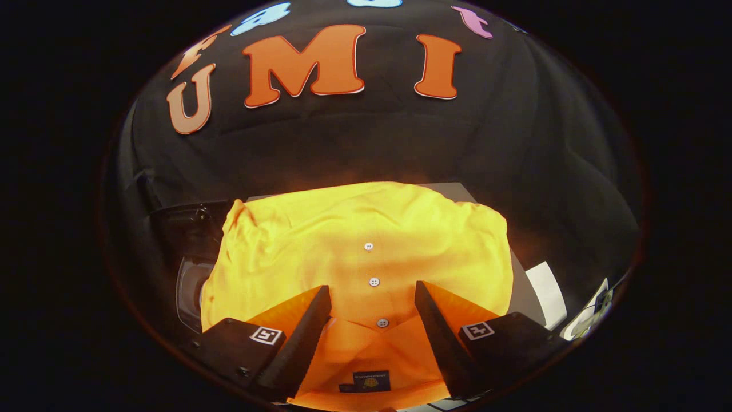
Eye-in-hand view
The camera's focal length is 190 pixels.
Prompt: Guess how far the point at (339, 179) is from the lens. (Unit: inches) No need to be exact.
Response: Approx. 27 in

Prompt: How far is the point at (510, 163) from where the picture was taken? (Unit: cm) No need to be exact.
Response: Approx. 71 cm

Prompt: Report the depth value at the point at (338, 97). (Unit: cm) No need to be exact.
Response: Approx. 46 cm

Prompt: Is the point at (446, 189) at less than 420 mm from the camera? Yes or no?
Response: Yes

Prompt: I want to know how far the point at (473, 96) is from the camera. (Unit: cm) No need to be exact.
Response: Approx. 48 cm

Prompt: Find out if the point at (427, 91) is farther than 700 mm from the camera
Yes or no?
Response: No

